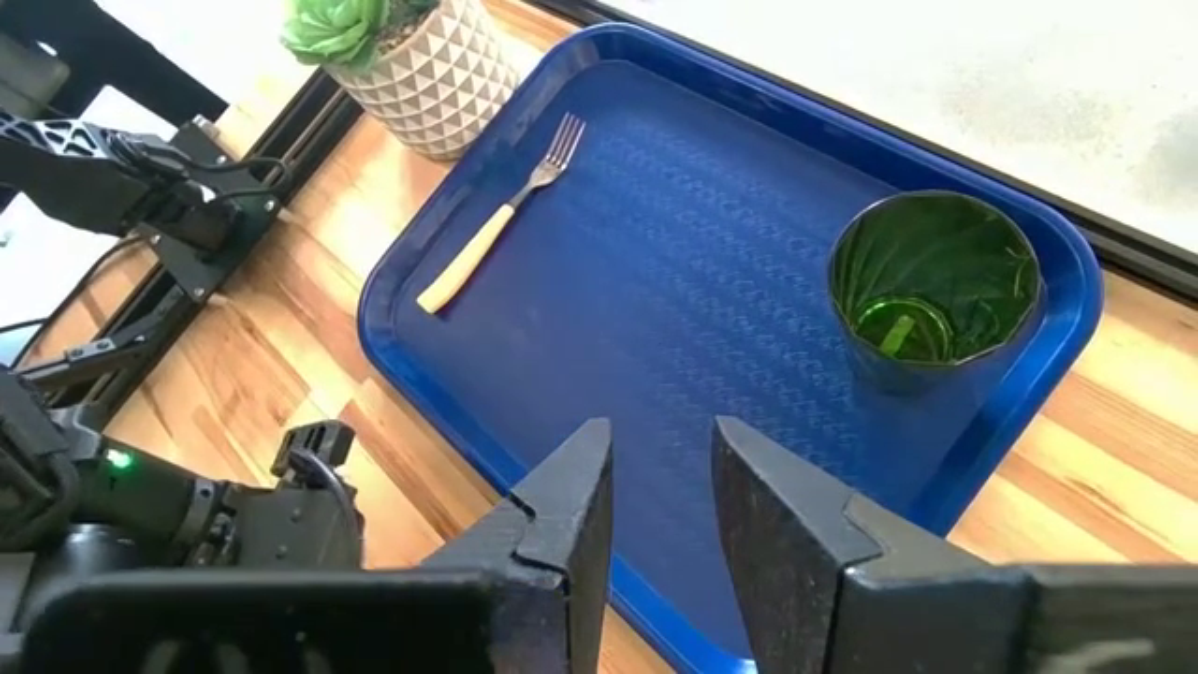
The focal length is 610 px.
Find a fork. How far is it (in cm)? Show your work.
Pixel: (438, 293)
Edges: (427, 312), (581, 122)
Apparent span = sqrt((581 - 427)^2 + (312 - 122)^2) = 245 px
Actual span: about 20.7 cm
Distance = focal length * actual span / apparent span = 610 * 20.7 / 245 = 51.5 cm
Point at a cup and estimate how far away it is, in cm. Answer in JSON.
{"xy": [933, 270], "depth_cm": 34.1}
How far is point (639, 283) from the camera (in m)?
0.460
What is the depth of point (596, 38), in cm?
52.2
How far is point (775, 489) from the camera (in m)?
0.076
